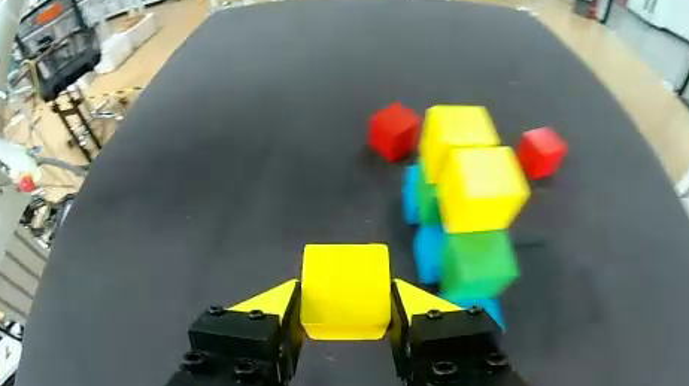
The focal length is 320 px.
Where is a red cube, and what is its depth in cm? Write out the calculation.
Location: (395, 124)
Edges: (376, 112), (413, 149)
Size in pixels = √((413 - 376)² + (149 - 112)²) = 52 px
True size ≈ 4.3 cm
Depth = focal length × true size / size in pixels = 320 × 4.3 / 52 = 26.5 cm
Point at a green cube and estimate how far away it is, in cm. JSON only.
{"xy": [482, 269], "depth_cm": 13.3}
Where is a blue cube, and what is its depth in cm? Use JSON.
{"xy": [428, 240], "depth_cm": 17.9}
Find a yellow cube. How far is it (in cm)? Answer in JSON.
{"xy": [482, 188], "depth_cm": 12.6}
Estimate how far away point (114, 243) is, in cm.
20.1
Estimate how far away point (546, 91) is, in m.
0.338
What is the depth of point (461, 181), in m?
0.130
